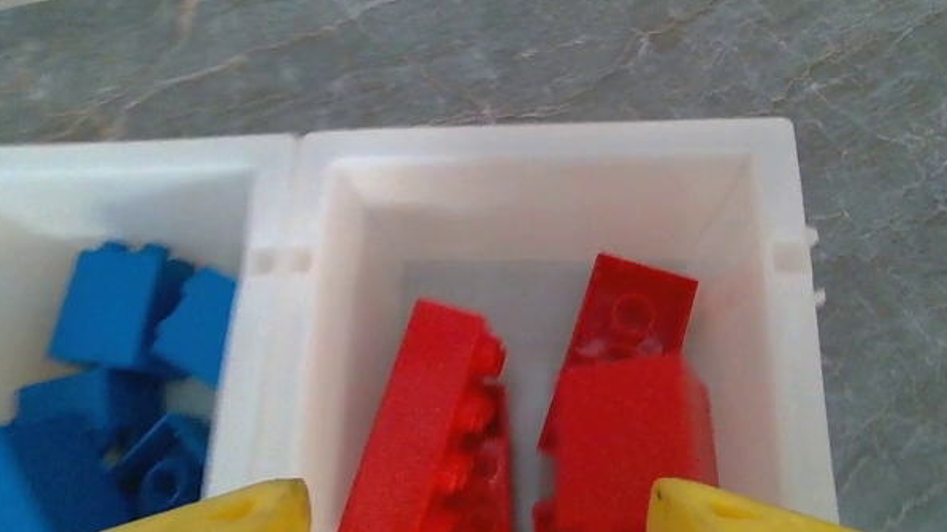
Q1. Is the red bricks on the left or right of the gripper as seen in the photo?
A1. right

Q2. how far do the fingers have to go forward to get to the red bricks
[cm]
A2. 4.6

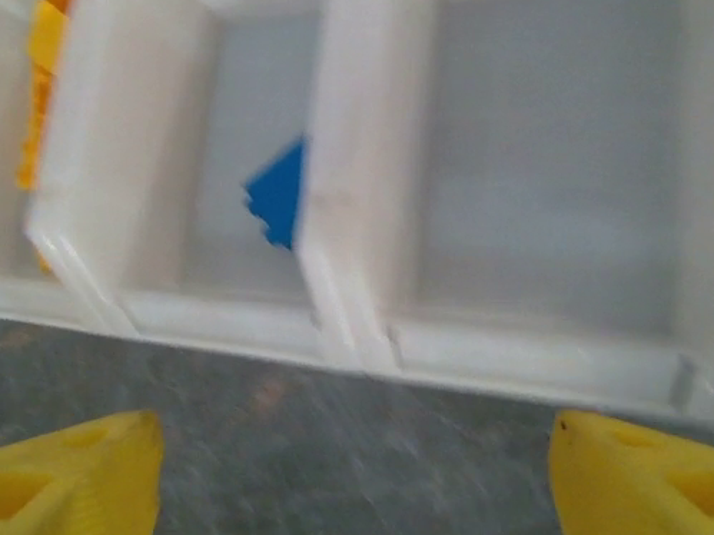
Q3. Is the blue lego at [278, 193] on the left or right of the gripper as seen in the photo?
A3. left

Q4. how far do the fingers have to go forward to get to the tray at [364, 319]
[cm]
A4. 8.9

